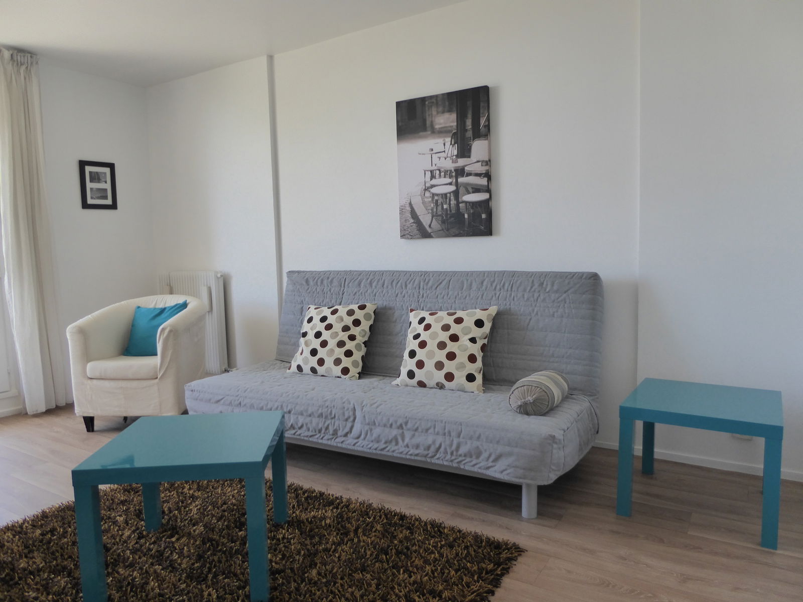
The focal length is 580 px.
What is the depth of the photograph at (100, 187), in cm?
450.8
